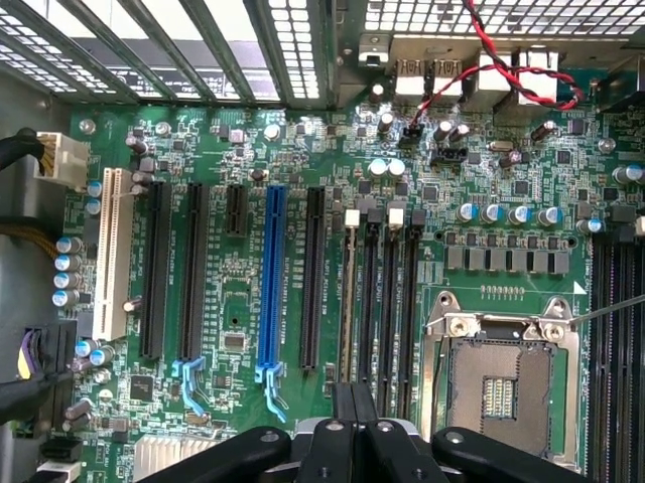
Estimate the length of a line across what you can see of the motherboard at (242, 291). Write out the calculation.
Real size ≈ 27.2 cm
Edges: (55, 295), (590, 284)
Size in pixels = sqrt((590 - 55)^2 + (295 - 284)^2) = 535 px
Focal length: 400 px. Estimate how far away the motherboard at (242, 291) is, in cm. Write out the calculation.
Depth = focal length * real size / size in pixels = 400 * 27.2 / 535 = 20.3 cm
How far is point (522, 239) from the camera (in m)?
0.20
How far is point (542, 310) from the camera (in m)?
0.20
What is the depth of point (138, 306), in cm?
20.3
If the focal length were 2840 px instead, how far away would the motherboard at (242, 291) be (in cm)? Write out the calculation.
Depth = focal length * real size / size in pixels = 2840 * 27.2 / 535 = 144.4 cm
